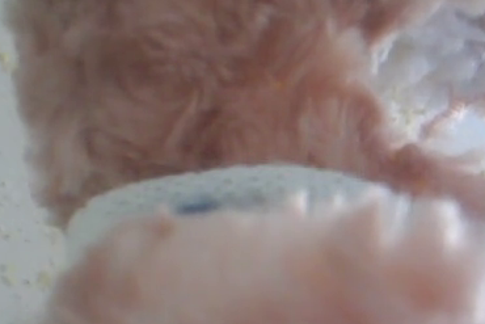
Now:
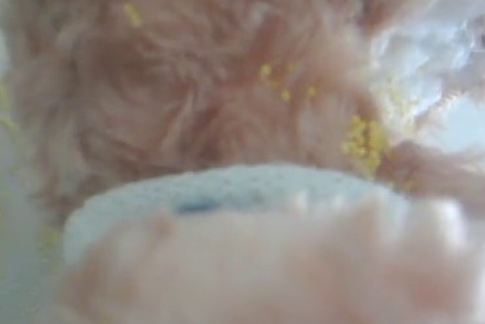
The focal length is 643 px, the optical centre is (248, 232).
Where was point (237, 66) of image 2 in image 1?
moved
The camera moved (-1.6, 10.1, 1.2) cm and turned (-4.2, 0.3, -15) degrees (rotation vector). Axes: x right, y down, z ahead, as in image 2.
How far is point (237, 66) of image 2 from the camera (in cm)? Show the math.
In image 1: it moved, so can't triangulate
Estimated depth ≈ 9.4 cm
